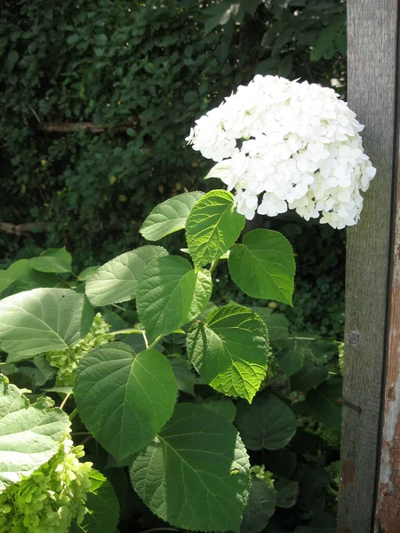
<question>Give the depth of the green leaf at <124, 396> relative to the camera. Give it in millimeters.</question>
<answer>Around 925 millimetres.</answer>
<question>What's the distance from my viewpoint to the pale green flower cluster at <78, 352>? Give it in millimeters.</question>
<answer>Somewhere near 1080 millimetres.</answer>
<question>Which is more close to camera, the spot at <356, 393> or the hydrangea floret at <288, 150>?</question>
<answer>The hydrangea floret at <288, 150> is closer to the camera.</answer>
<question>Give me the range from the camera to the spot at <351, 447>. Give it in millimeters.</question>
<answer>1092 millimetres or so.</answer>
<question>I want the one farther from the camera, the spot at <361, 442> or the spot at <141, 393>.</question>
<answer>I'd go with the spot at <361, 442>.</answer>
